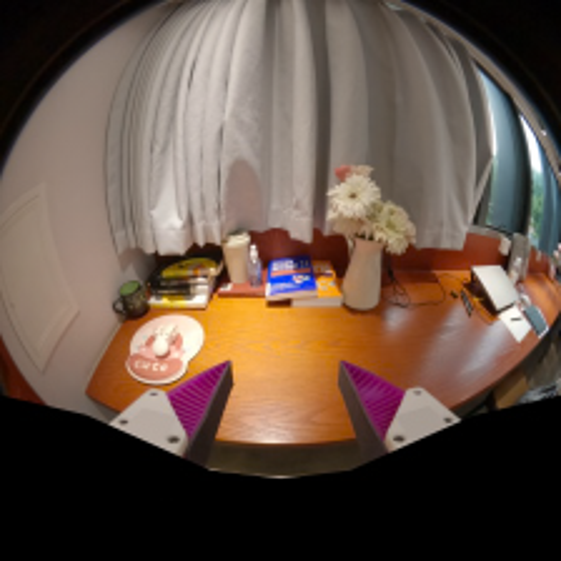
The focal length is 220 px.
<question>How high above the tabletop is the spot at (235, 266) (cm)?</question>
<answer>8.9 cm</answer>
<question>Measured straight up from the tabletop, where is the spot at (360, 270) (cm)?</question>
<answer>12.1 cm</answer>
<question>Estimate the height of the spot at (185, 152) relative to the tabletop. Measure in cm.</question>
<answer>44.6 cm</answer>
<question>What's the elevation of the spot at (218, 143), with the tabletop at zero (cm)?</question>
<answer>45.5 cm</answer>
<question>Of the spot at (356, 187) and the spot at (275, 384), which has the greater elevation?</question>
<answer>the spot at (356, 187)</answer>
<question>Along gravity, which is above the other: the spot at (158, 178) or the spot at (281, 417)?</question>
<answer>the spot at (158, 178)</answer>
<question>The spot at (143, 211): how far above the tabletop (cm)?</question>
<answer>31.4 cm</answer>
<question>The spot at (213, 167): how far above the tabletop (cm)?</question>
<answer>39.3 cm</answer>
